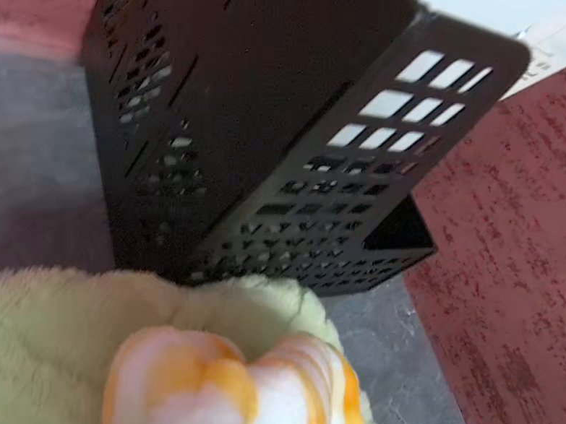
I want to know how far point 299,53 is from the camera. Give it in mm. 198 millimetres from the camera.
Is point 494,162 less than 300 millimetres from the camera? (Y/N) N
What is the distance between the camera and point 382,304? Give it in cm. 51.8 centimetres from the camera.
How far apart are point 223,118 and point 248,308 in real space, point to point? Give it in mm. Roughly 113 millimetres.
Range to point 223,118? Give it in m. Around 0.243 metres.
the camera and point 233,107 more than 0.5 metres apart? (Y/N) N
